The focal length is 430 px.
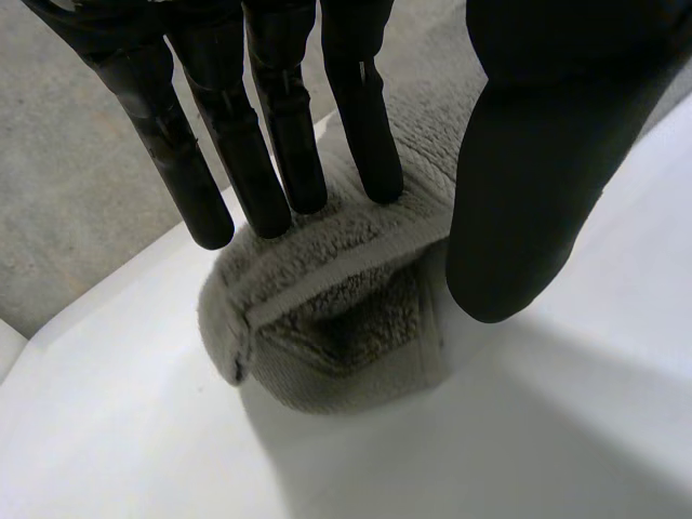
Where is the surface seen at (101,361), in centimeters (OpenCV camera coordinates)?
(-18.9, 7.6, 32.4)

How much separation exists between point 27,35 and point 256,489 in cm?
58.0

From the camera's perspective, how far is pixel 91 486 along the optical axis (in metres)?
0.211

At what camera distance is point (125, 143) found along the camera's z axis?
0.548 metres

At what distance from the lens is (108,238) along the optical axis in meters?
0.568

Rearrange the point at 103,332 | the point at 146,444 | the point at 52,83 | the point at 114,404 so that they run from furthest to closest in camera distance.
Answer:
1. the point at 52,83
2. the point at 103,332
3. the point at 114,404
4. the point at 146,444

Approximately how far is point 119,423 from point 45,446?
72 mm

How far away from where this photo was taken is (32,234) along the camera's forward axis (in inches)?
20.98

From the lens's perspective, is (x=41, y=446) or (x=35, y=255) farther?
(x=35, y=255)

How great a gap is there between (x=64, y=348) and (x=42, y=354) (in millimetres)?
58

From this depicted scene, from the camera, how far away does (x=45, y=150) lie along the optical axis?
0.517m

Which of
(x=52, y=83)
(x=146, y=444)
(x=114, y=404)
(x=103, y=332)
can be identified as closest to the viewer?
(x=146, y=444)

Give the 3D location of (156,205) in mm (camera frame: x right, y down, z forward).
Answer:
(-262, -79, 582)

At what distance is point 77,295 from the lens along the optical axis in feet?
1.865

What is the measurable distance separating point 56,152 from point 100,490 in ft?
1.535

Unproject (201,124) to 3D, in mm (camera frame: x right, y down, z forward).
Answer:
(-197, -188, 574)

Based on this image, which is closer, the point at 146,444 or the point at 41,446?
the point at 146,444

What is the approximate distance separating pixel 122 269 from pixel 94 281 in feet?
0.170

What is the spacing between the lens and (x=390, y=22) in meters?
0.650

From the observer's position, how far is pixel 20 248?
0.531 m

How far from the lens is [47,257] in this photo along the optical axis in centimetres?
54.5

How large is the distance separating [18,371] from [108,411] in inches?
10.14

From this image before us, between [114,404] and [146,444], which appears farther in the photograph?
[114,404]
